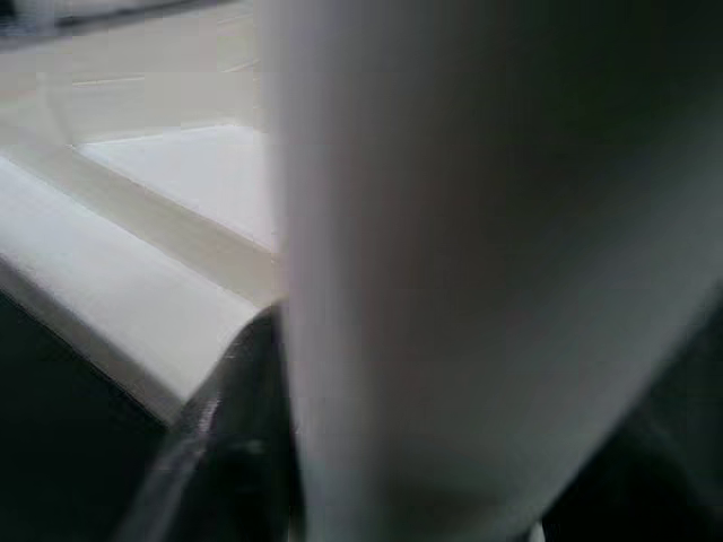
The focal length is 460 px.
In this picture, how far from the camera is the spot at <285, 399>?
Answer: About 6.1 cm.
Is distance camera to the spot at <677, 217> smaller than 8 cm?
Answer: Yes.
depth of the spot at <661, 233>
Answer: About 5.4 cm.
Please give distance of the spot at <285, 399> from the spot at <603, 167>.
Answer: About 4.7 cm.
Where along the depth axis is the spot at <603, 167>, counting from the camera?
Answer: About 4.7 cm.
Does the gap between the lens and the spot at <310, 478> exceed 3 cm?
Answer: Yes.
